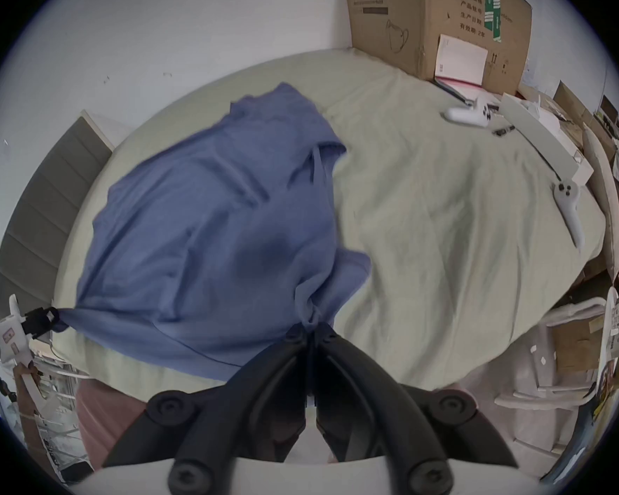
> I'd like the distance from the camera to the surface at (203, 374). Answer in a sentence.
In camera coordinates, the surface at (203, 374) has a depth of 165 mm.
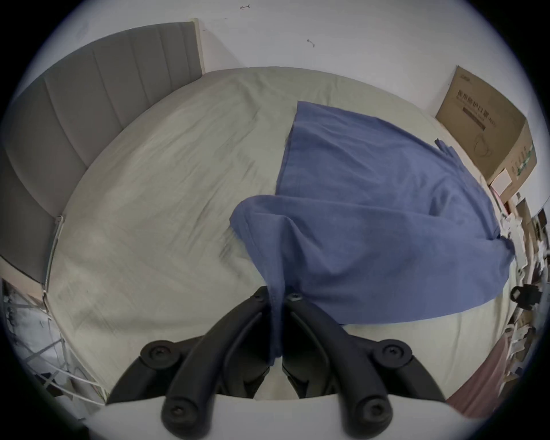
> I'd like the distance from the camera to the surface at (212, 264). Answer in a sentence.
In camera coordinates, the surface at (212, 264) has a depth of 132 mm.
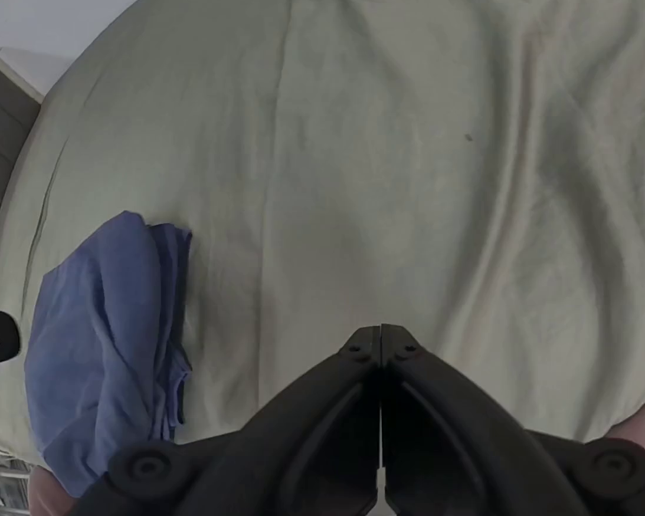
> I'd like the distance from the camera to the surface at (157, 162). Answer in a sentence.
In camera coordinates, the surface at (157, 162) has a depth of 303 mm.
